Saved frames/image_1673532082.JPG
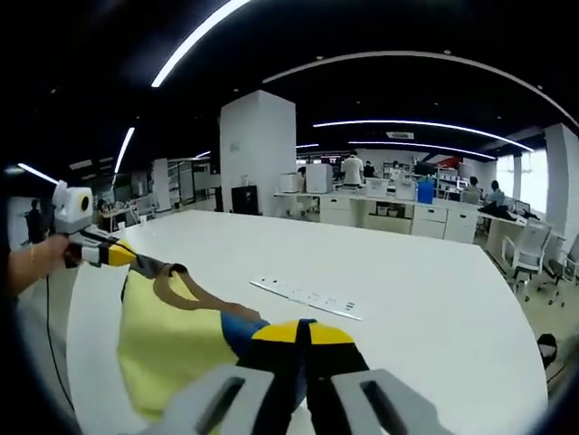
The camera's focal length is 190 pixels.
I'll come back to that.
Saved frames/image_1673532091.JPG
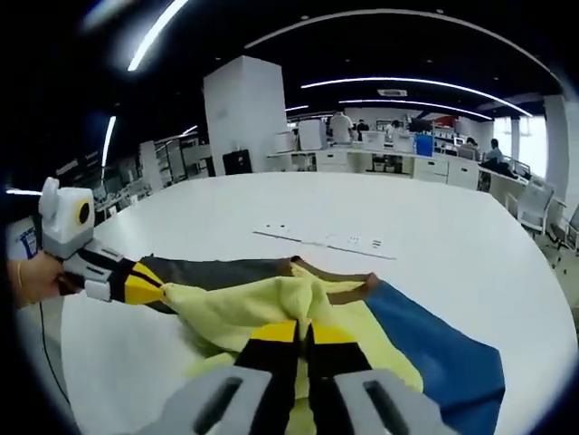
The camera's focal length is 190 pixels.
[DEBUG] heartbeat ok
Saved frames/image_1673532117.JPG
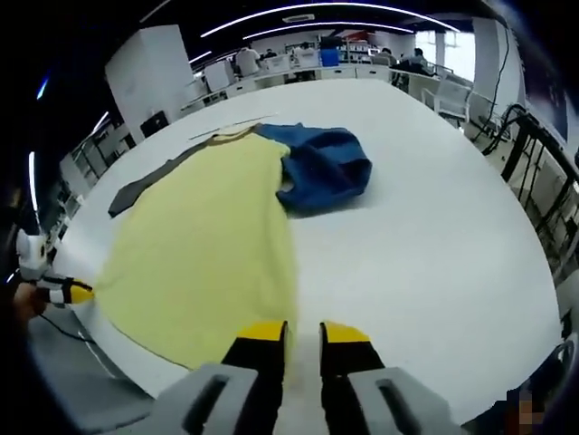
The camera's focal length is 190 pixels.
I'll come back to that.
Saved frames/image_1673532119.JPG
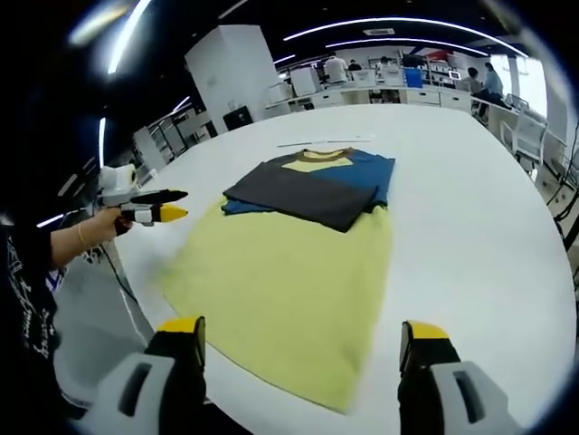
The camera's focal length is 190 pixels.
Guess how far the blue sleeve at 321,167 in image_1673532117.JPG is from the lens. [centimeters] 21.3 cm
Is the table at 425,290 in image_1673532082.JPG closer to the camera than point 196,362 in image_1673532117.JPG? No
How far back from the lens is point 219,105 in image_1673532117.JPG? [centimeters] 73.4 cm
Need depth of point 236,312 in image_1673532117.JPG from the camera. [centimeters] 14.4 cm
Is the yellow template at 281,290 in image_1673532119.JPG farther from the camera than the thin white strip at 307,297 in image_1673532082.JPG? No
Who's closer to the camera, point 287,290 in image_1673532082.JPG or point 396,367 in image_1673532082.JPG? Point 396,367 in image_1673532082.JPG
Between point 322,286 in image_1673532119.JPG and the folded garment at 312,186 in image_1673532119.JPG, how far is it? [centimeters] 19.0 cm
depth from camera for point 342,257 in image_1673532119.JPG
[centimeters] 20.8 cm
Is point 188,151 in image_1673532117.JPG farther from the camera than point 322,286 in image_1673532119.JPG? Yes
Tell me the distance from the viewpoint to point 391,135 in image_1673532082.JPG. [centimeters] 482.4 cm
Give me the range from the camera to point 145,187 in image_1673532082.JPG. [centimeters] 436.7 cm
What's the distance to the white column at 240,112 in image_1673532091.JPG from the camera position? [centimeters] 242.7 cm
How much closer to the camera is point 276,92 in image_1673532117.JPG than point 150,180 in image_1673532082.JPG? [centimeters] 384.9 cm
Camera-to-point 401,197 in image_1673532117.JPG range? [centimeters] 18.8 cm
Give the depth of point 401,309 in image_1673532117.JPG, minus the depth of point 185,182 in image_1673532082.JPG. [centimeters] -505.6 cm
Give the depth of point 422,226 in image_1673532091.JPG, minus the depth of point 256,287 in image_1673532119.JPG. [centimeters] 13.6 cm
